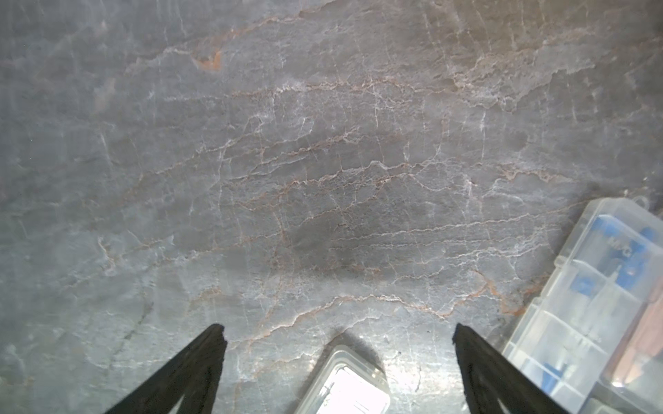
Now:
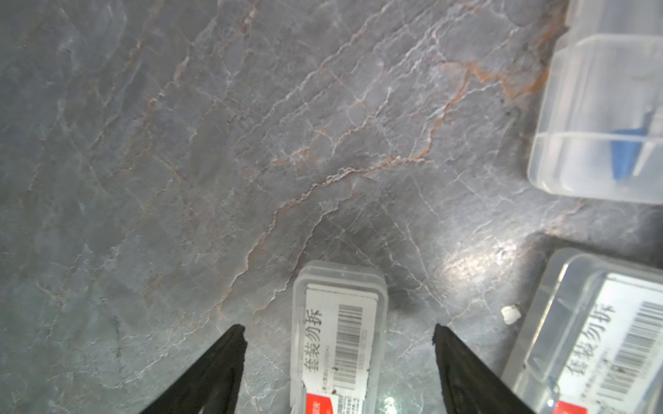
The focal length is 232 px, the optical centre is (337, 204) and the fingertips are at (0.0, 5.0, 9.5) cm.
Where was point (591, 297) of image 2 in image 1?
out of view
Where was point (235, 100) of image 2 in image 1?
[350, 215]
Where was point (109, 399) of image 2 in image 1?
[82, 374]
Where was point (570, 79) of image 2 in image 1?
[536, 325]
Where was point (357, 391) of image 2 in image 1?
out of view
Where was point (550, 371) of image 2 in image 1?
out of view
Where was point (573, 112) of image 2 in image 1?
[533, 346]
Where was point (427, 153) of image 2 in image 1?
[447, 316]
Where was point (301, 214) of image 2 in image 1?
[352, 308]
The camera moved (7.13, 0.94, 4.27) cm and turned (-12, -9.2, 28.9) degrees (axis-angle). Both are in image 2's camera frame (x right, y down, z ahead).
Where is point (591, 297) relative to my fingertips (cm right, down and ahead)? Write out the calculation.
Same point in image 1: out of view, so can't triangulate
Depth ≈ 8.4 cm
Right of the camera ≈ 9.2 cm
Down from the camera ≈ 3.2 cm
From the fingertips = (right, down, depth) - fingertips = (9.2, 3.2, 8.4) - (0.0, 5.0, 9.5) = (9.2, -1.8, -1.1) cm
Between the fingers? no
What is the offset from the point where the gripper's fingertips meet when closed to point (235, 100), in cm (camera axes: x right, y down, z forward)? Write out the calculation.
Same point in image 1: (350, 215)
Lens distortion: small
Without the rotation = (350, 215) rotated by (12, 9.2, -28.9) degrees = (379, 150)
Parallax in x = 379 - 235 = 144 px
Pixels from centre = 379 - 337 = 42 px
Depth = (focal length * move right - pixels from centre * move ahead) / parallax = (232 * 7.13 - 42 * 4.27) / 144 = (1654.16 - 179.34) / 144 = 1474.82 / 144 = 10.2 cm
Right of the camera ≈ -4.5 cm
Down from the camera ≈ -4.3 cm
From the fingertips = (right, down, depth) - fingertips = (-4.5, -4.3, 10.2) - (0.0, 5.0, 9.5) = (-4.5, -9.3, 0.7) cm
Between the fingers? no
